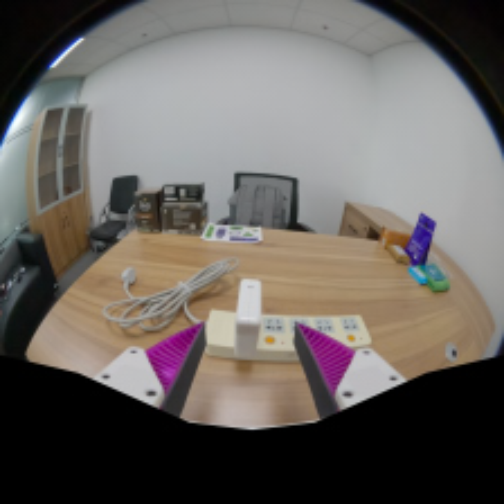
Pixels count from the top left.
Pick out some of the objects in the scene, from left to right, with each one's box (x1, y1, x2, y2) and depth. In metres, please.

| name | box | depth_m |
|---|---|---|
| black office chair | [90, 176, 137, 252] | 1.810 |
| cardboard box | [135, 189, 162, 232] | 0.566 |
| cardboard box | [160, 202, 207, 236] | 0.595 |
| cardboard box | [162, 182, 205, 202] | 0.561 |
| sticker sheet | [200, 223, 263, 243] | 0.655 |
| white power strip | [205, 310, 371, 362] | 0.260 |
| black office chair | [218, 171, 315, 232] | 1.197 |
| gray backpack | [227, 184, 286, 230] | 1.079 |
| white power adapter | [234, 279, 261, 360] | 0.211 |
| orange box | [378, 227, 412, 250] | 0.645 |

